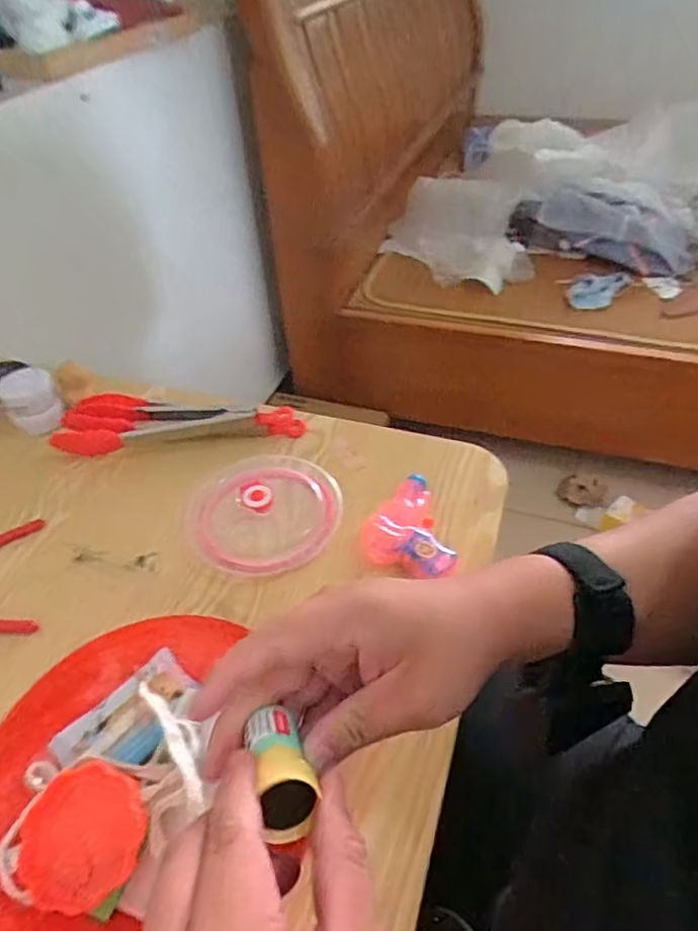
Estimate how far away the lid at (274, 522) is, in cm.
53.9
